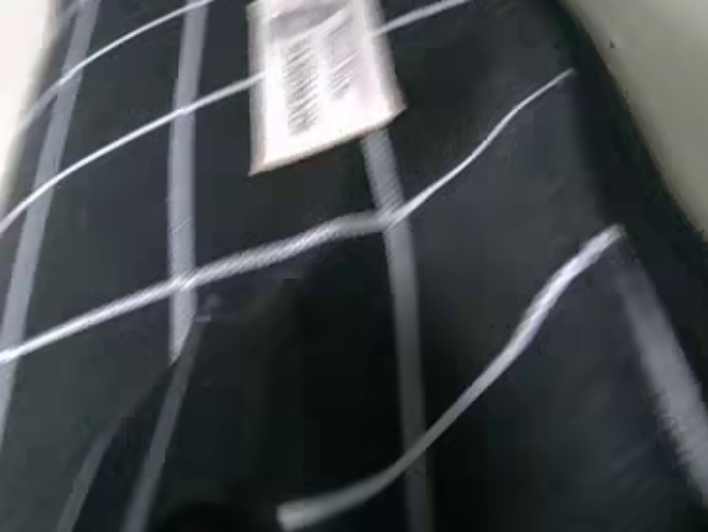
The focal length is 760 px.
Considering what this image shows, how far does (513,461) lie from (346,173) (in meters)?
0.055

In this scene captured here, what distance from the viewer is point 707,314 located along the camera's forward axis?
0.297 ft

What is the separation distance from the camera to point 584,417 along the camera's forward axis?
0.294ft

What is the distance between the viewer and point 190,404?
3.00 inches

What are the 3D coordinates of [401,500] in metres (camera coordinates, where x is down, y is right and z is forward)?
(0.030, 0.006, 0.096)

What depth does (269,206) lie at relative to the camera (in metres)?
0.130

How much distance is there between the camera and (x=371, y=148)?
12.8 centimetres

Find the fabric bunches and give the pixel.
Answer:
(327, 281)

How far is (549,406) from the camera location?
0.092m

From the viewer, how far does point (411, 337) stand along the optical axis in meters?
0.103

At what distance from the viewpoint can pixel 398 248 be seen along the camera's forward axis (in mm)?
109

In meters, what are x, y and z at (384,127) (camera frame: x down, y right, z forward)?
(-0.024, 0.005, 0.131)
